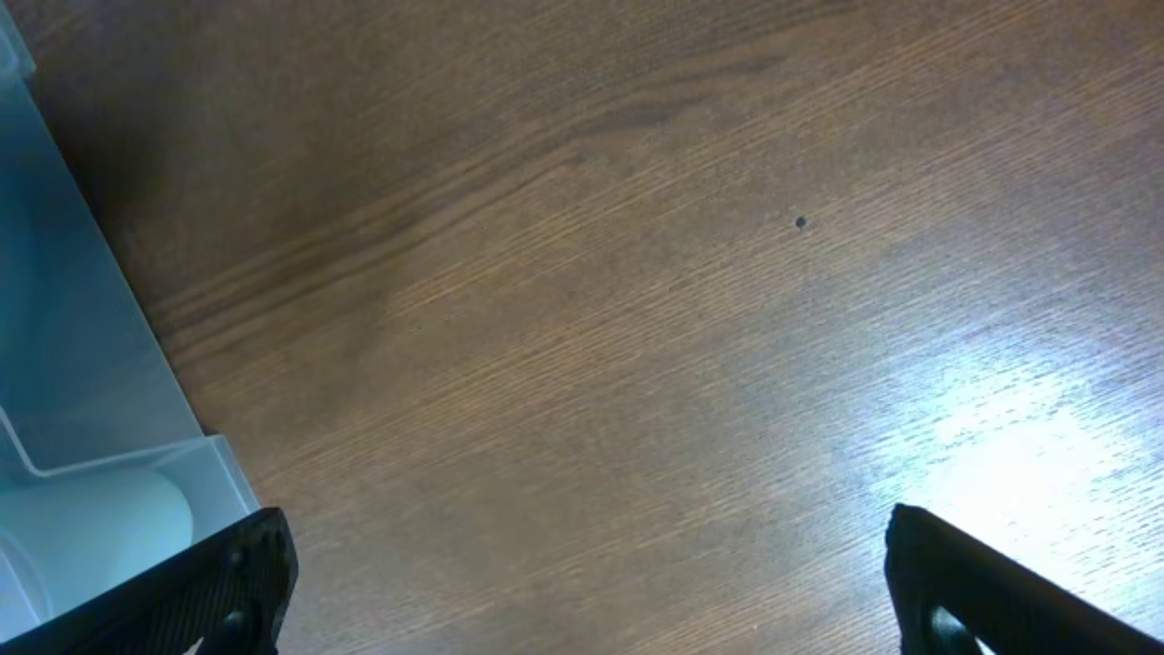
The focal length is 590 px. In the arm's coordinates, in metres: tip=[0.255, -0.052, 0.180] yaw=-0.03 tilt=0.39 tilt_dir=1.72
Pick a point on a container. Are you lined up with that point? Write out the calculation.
Container: pixel (122, 488)
Spot straight below the gripper: (608, 379)
Error right in the picture ≈ -0.214 m
Error up in the picture ≈ -0.045 m
Picture right, in the arm's axes = (cos(yaw), sin(yaw)) = (cos(-0.03), sin(-0.03)) = (1.000, -0.030)
Picture up, in the arm's axes = (-sin(yaw), cos(yaw)) = (0.030, 1.000)
Move = error right × picture right + error up × picture up = -0.214 × (1.000, -0.030) + (-0.045) × (0.030, 1.000) = (-0.215, -0.039) m
Target = tip + move = (0.255, -0.052) + (-0.215, -0.039) = (0.040, -0.091) m
Length of the move = √((-0.215)² + (-0.039)²) = 0.219 m
Lined up (within 0.02 m)? 0.219 ≥ 0.02, so no
